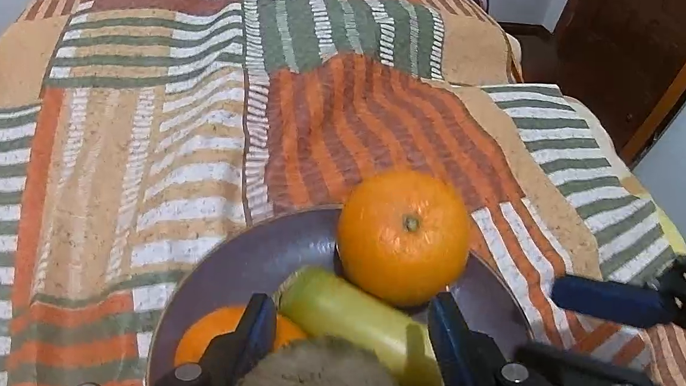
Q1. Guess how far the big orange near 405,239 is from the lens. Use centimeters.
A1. 15.9 cm.

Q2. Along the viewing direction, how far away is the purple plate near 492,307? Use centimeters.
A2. It's about 18.7 cm away.

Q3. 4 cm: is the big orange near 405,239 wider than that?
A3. Yes

